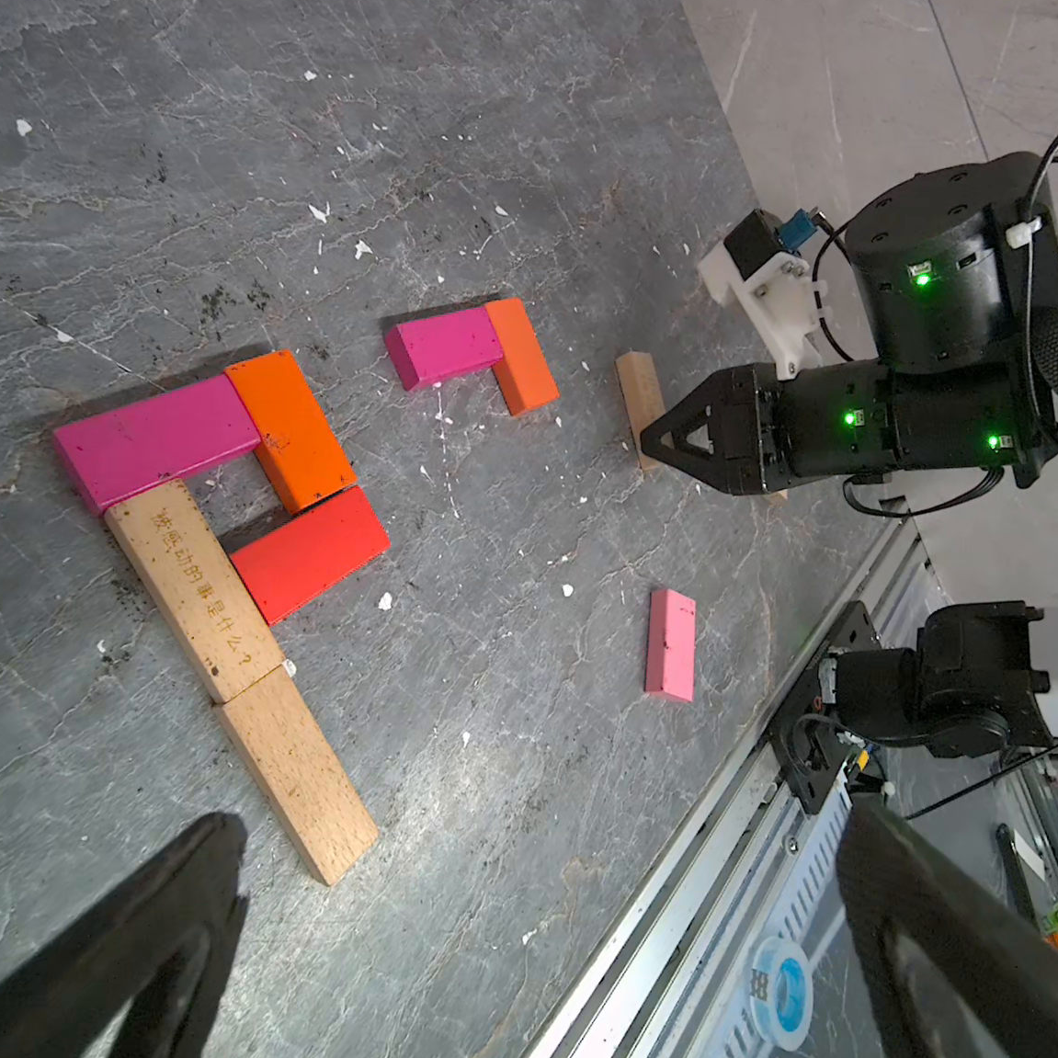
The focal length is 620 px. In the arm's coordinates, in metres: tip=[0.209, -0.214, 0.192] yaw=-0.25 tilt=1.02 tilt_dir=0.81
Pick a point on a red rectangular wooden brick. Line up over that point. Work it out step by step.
Red rectangular wooden brick: at (286, 566)
Going straight down, the gripper lands at: (241, 804)
Gap right in the picture ≈ -0.001 m
Gap up in the picture ≈ 0.078 m
Picture right, in the arm's axes = (cos(yaw), sin(yaw)) = (cos(-0.25), sin(-0.25)) = (0.969, -0.247)
Picture up, in the arm's axes = (-sin(yaw), cos(yaw)) = (0.247, 0.969)
Move = gap right × picture right + gap up × picture up = -0.001 × (0.969, -0.247) + 0.078 × (0.247, 0.969) = (0.018, 0.076) m
New position = tip + move = (0.209, -0.214) + (0.018, 0.076) = (0.227, -0.138) m
Length of the move = √(0.018² + 0.076²) = 0.078 m
Lined up before moving (within 0.02 m)? 0.078 ≥ 0.02, so no
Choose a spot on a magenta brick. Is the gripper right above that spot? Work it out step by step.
Magenta brick: at (170, 436)
Going straight down, the gripper lands at: (241, 804)
Gap right in the picture ≈ -0.048 m
Gap up in the picture ≈ 0.115 m
Picture right, in the arm's axes = (cos(yaw), sin(yaw)) = (cos(-0.25), sin(-0.25)) = (0.969, -0.247)
Picture up, in the arm's axes = (-sin(yaw), cos(yaw)) = (0.247, 0.969)
Move = gap right × picture right + gap up × picture up = -0.048 × (0.969, -0.247) + 0.115 × (0.247, 0.969) = (-0.018, 0.123) m
New position = tip + move = (0.209, -0.214) + (-0.018, 0.123) = (0.191, -0.091) m
Length of the move = √((-0.018)² + 0.123²) = 0.124 m
Lined up (within 0.02 m)? 0.124 ≥ 0.02, so no
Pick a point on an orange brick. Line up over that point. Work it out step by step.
Orange brick: at (304, 459)
Going straight down, the gripper lands at: (241, 804)
Gap right in the picture ≈ -0.001 m
Gap up in the picture ≈ 0.121 m
Picture right, in the arm's axes = (cos(yaw), sin(yaw)) = (cos(-0.25), sin(-0.25)) = (0.969, -0.247)
Picture up, in the arm's axes = (-sin(yaw), cos(yaw)) = (0.247, 0.969)
Move = gap right × picture right + gap up × picture up = -0.001 × (0.969, -0.247) + 0.121 × (0.247, 0.969) = (0.029, 0.117) m
New position = tip + move = (0.209, -0.214) + (0.029, 0.117) = (0.238, -0.097) m
Length of the move = √(0.029² + 0.117²) = 0.121 m
Lined up before moving (within 0.02 m)? 0.121 ≥ 0.02, so no
